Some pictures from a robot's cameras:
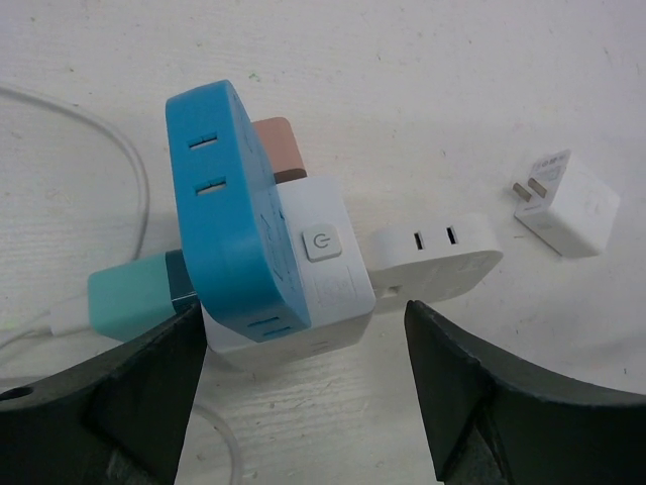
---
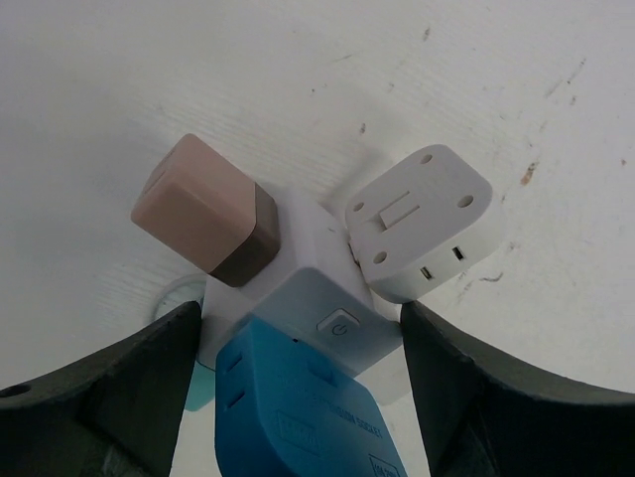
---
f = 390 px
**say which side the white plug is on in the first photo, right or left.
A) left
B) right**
B)

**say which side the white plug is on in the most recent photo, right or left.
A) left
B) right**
B)

